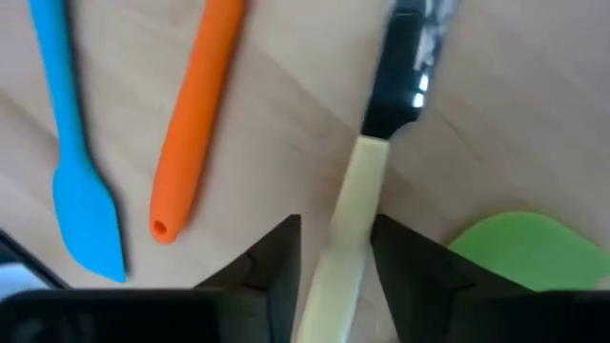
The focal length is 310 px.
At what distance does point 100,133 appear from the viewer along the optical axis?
112 mm

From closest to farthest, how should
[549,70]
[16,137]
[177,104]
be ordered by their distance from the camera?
[549,70] < [177,104] < [16,137]

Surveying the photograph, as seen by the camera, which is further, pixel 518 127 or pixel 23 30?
pixel 23 30

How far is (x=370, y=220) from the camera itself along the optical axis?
0.305 ft

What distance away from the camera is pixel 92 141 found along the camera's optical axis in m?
0.11

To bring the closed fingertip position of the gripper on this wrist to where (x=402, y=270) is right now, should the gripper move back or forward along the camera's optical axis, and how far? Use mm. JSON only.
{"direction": "back", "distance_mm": 29}

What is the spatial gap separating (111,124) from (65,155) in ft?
0.09

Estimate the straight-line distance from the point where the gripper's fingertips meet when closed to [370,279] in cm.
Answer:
2.1

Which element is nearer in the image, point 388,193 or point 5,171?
point 388,193

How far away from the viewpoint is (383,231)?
0.09 metres

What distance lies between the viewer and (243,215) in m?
0.11

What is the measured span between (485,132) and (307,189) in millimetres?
52

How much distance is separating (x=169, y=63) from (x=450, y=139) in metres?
0.09

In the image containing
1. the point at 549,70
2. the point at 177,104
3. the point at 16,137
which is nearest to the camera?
the point at 549,70

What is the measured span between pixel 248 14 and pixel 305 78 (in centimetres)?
2.4

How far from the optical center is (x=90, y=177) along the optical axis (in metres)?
0.12

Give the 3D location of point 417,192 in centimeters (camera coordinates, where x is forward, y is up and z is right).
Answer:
(9.0, -0.6, 3.2)

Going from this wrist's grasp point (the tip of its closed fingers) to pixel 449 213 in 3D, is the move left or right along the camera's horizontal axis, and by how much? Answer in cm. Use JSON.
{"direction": "right", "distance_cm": 3.1}

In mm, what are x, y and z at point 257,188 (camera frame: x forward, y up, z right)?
(103, -5, -16)

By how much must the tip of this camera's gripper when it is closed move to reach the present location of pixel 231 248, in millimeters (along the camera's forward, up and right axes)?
(5, -9, -38)

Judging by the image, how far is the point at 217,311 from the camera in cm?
3.5

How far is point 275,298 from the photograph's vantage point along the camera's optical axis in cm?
6.3

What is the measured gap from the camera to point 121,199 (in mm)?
121

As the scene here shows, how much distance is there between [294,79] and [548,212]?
0.08 m

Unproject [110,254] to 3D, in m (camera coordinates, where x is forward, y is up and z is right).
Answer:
(0.133, -0.035, -0.085)

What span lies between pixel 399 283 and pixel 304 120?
0.05 meters
